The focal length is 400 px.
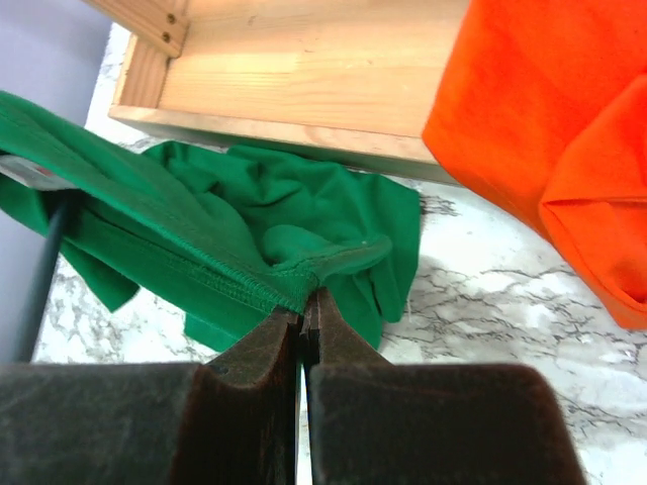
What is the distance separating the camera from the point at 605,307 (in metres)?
0.244

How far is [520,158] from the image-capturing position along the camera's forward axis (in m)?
0.228

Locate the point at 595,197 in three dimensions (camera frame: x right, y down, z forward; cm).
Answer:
(13.5, -2.3, 19.7)

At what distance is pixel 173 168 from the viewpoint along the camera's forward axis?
1.314 ft

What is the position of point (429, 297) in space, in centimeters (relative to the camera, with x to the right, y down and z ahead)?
(7.8, 4.0, 29.9)

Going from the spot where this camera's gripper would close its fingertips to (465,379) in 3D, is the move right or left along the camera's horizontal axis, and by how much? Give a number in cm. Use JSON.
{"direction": "right", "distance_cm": 1.9}

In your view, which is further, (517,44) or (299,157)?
(299,157)

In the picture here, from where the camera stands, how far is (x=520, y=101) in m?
0.242

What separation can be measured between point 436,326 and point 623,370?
0.114 metres

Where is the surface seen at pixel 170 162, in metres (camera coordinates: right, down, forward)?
(-0.159, -0.084, 0.406)

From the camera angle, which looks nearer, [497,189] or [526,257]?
[497,189]

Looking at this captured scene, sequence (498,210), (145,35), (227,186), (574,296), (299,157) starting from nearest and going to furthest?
(574,296) < (498,210) < (299,157) < (227,186) < (145,35)

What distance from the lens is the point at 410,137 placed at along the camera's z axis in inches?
10.51

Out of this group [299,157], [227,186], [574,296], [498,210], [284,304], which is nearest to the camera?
[284,304]

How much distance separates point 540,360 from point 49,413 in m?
0.285

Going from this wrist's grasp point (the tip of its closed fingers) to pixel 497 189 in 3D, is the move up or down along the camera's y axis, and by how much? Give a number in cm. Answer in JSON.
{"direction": "up", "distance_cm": 5.1}

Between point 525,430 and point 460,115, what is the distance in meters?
0.250

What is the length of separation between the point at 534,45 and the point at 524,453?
0.941 ft

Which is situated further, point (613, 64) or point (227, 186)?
point (227, 186)

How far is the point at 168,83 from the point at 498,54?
1.266 feet

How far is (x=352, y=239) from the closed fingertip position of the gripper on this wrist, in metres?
0.169

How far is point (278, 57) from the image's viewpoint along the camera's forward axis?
397mm

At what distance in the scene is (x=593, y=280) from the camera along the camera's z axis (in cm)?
20.7

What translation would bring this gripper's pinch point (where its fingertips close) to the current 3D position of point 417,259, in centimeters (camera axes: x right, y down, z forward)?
(7.6, -0.7, 15.1)

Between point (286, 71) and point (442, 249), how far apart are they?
0.765 ft

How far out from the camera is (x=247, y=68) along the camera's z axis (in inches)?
16.40

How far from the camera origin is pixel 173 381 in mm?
34
